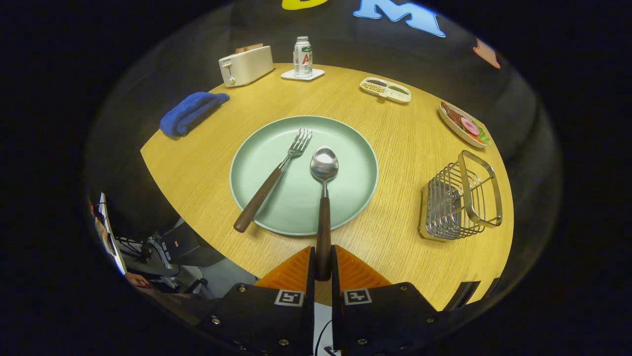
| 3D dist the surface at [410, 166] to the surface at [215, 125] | 43.7 centimeters |
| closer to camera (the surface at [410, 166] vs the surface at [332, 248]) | The surface at [332, 248] |
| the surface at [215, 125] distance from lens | 31.1 centimeters |
